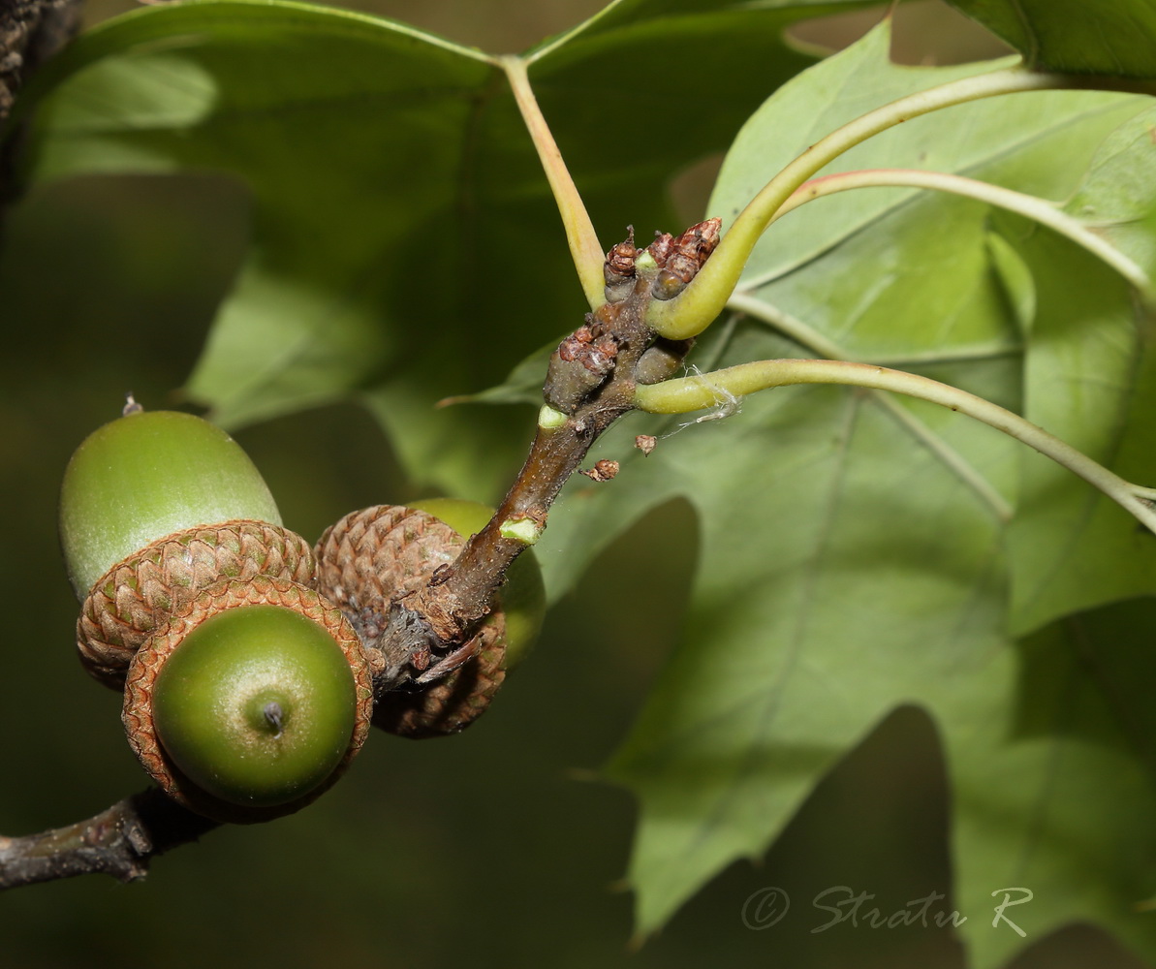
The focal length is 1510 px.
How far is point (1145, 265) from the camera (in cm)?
13.6
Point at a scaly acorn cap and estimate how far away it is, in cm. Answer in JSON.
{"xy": [249, 701], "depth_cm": 10.8}
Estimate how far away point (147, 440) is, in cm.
12.5
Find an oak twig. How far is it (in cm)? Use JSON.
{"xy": [562, 434], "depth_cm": 11.5}
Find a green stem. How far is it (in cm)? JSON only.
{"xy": [803, 169], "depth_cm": 11.7}
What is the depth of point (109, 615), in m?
0.121
